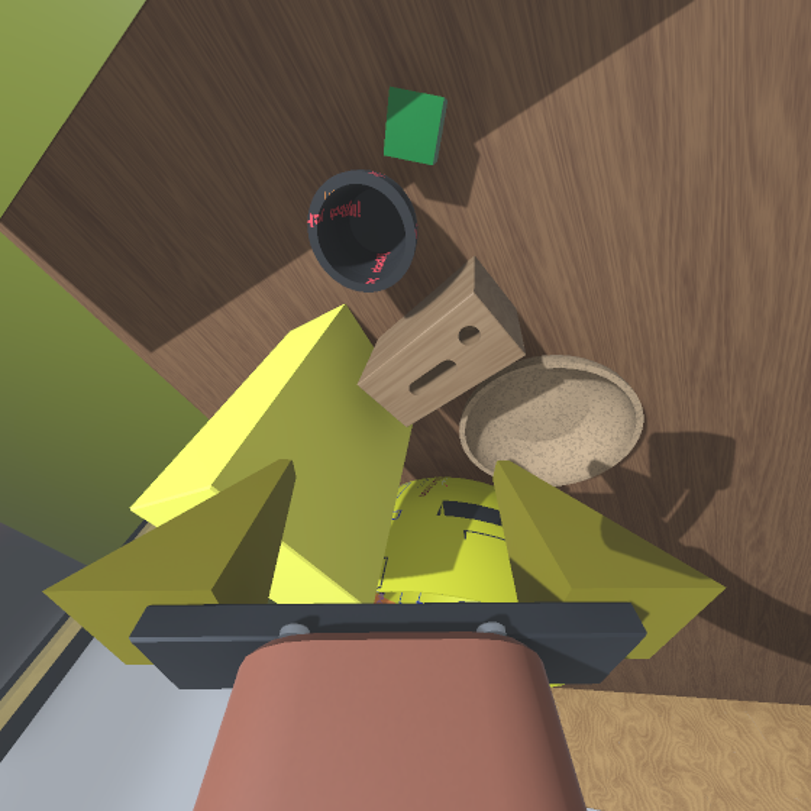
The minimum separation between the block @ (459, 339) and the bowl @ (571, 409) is 1.8 centimeters.
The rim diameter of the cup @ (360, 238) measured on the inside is 4.2 centimeters.
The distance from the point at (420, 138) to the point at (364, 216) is 4.8 centimeters.
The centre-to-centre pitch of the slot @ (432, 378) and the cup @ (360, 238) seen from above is 7.5 centimeters.
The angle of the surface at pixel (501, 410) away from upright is 90°.
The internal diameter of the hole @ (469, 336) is 1.1 centimeters.
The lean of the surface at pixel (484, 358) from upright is 90°.
